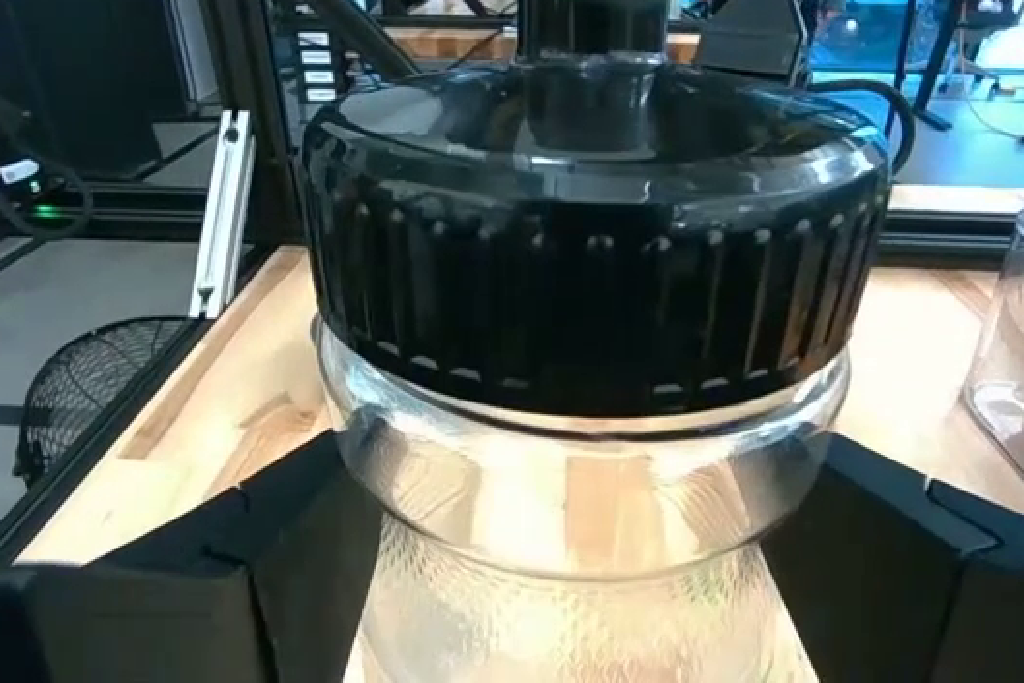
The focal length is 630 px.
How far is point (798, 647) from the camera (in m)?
0.232
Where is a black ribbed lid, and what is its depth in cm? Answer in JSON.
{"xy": [595, 221], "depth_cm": 4.8}
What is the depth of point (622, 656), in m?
0.075
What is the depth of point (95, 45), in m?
2.708
